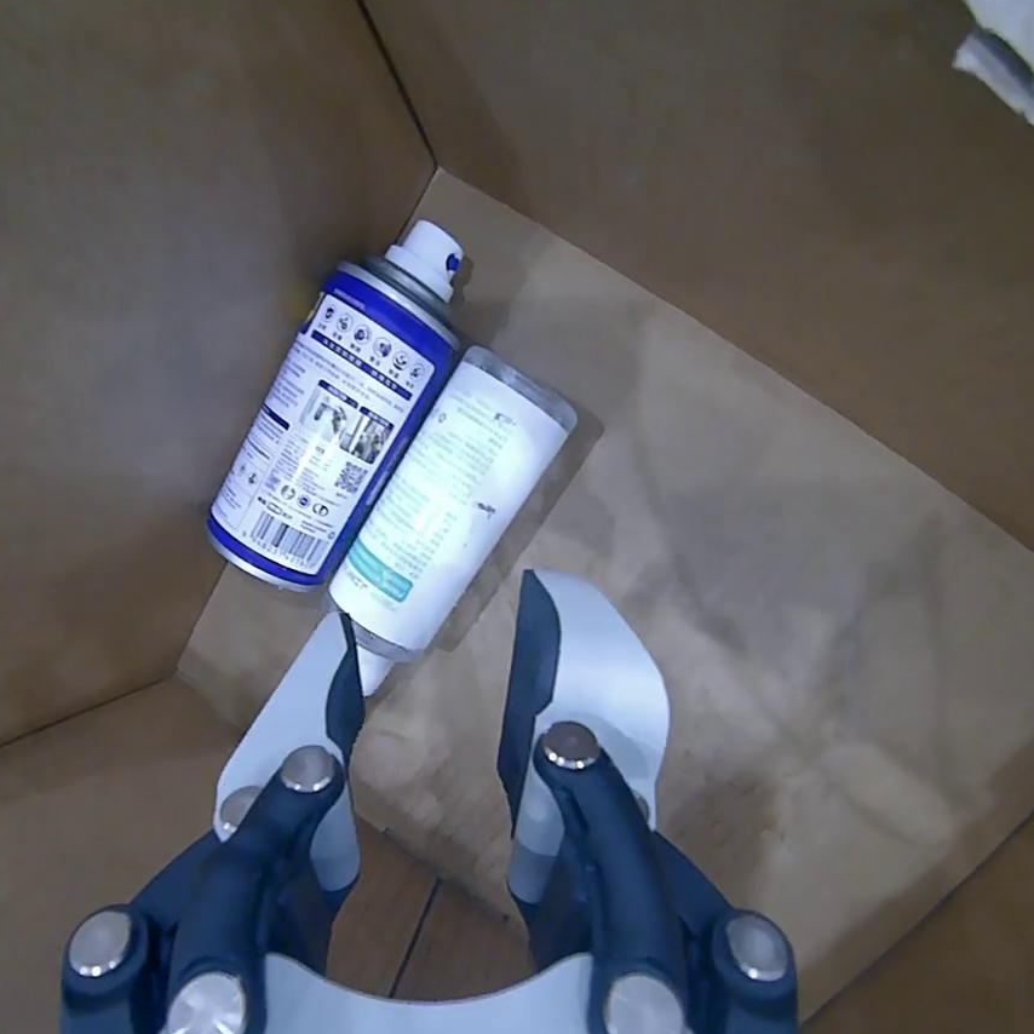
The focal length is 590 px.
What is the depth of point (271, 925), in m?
0.07
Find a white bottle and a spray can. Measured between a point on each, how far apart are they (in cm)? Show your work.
White bottle: pixel (497, 430), depth ≈ 18.2 cm
Spray can: pixel (372, 354), depth ≈ 17.9 cm
Offset across the image ≈ 4.5 cm
Depth offset = 18.2 - 17.9 = 0.3 cm
Total distance = √(offset across the image² + depth offset²) = √(4.5² + 0.3²) = 4.5 cm
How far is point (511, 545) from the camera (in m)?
0.21
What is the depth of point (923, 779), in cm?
19.5
